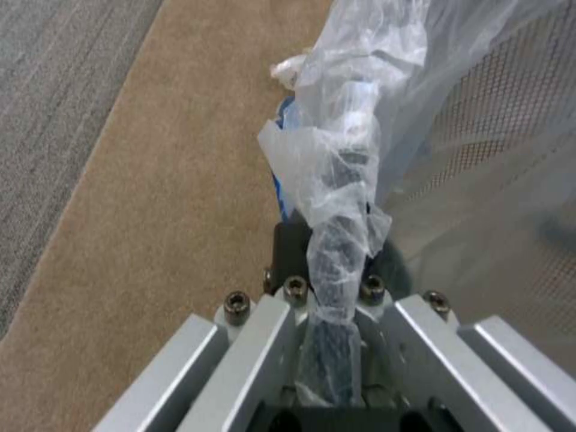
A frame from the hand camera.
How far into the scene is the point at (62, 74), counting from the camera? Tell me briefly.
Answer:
The point at (62, 74) sits 585 millimeters from the camera.
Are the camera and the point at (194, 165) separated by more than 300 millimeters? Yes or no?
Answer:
yes
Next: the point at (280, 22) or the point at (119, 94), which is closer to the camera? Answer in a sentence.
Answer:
In this photo, of the point at (280, 22) and the point at (119, 94), the one closer to the camera is the point at (119, 94).
